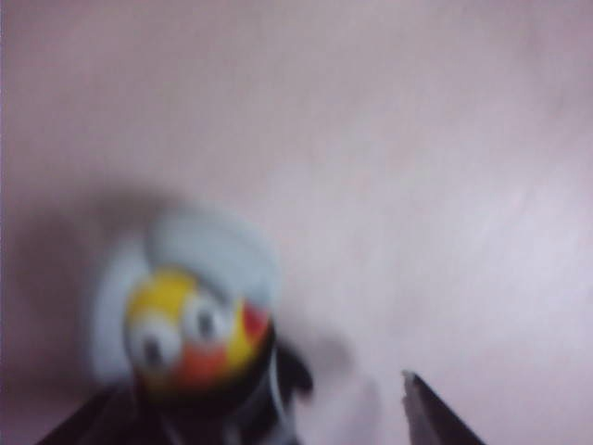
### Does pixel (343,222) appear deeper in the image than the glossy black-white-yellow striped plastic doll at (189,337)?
yes

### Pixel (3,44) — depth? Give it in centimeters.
9.0 centimeters

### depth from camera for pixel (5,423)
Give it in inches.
3.9 inches

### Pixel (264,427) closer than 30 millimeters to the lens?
no

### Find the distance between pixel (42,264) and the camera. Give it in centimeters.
9.7 centimeters

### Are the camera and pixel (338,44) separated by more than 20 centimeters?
no

